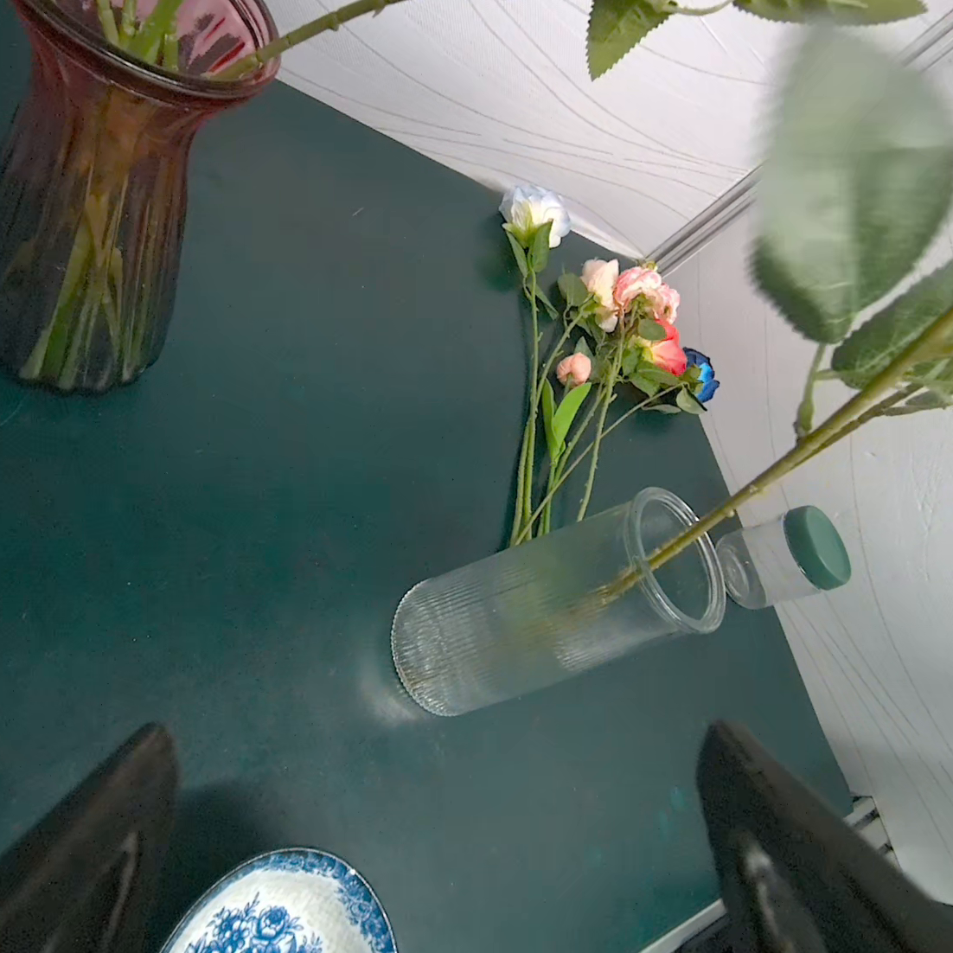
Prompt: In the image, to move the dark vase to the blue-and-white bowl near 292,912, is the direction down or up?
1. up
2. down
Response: 2. down

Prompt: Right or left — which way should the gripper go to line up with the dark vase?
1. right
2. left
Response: 2. left

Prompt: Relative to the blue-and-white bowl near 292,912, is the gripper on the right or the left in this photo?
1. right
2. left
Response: 1. right

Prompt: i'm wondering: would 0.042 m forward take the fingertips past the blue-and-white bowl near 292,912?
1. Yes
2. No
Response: 2. No

